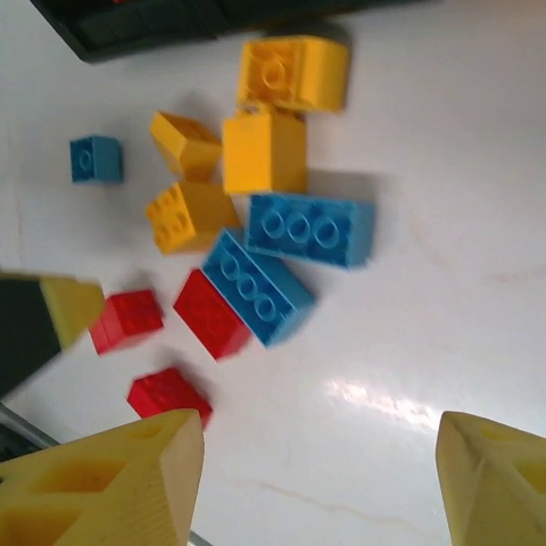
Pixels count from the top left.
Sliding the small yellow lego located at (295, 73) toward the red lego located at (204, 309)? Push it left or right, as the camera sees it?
left
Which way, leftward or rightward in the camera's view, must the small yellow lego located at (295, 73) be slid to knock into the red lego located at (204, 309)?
leftward
